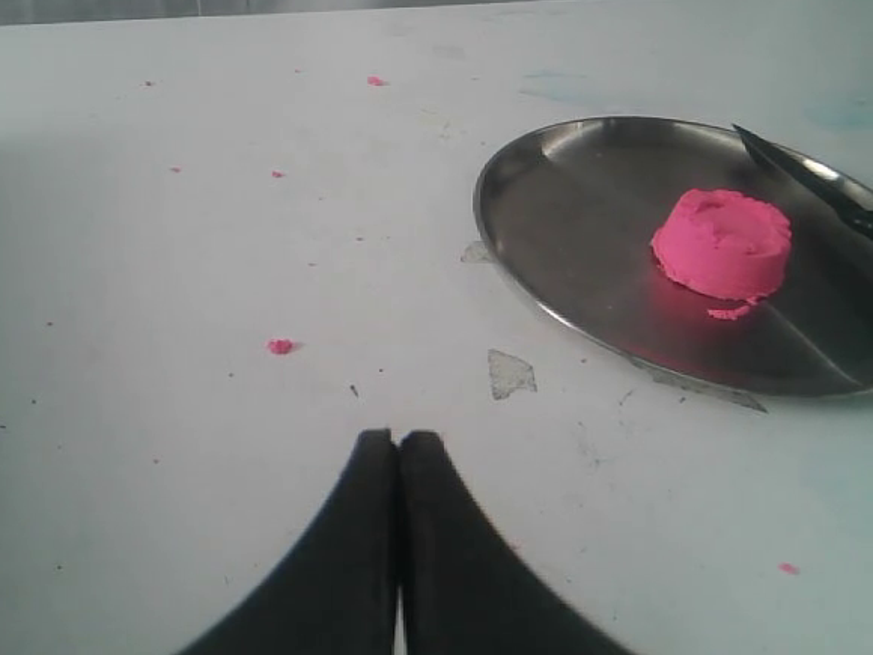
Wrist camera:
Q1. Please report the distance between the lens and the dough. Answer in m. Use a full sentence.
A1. The camera sees the dough at a depth of 0.383 metres.

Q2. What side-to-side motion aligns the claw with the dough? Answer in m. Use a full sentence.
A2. The left/right gap between the gripper fingers and the dough measures 0.169 metres to the right.

